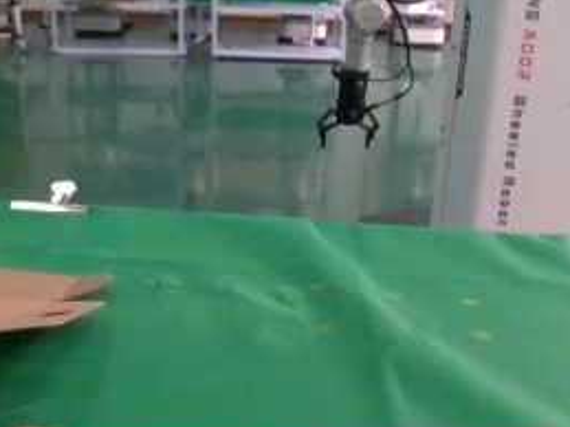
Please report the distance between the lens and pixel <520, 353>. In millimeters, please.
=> 603 mm
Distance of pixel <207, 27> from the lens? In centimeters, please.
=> 480.7 cm
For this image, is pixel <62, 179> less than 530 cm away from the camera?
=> Yep
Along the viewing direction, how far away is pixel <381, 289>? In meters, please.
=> 0.687 m
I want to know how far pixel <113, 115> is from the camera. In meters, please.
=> 3.709 m
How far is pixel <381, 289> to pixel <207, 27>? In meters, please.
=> 4.288 m
